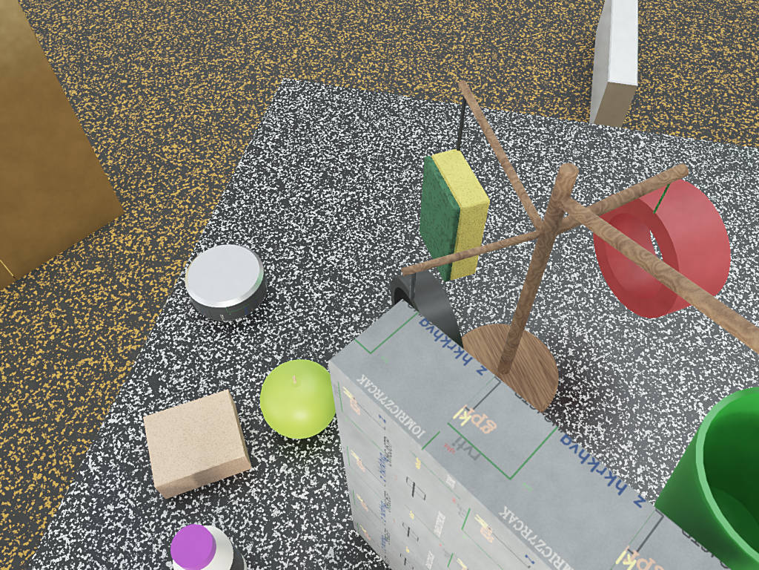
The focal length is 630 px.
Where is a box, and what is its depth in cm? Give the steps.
Location: (196, 444)
Endpoints: (150, 459), (240, 429)
Size in pixels = sqrt((240 - 150)^2 + (459 - 429)^2) = 95 px
Actual size ≈ 8.2 cm
Depth = focal length * actual size / size in pixels = 630 * 8.2 / 95 = 54.4 cm
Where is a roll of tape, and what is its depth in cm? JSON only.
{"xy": [679, 241], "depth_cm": 48.1}
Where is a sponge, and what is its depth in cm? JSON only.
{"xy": [452, 211], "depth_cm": 54.5}
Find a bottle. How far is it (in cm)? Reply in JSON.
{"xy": [204, 550], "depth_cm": 45.2}
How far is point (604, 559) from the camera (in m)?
0.250
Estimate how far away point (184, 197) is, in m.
1.896
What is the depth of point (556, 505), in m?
0.262
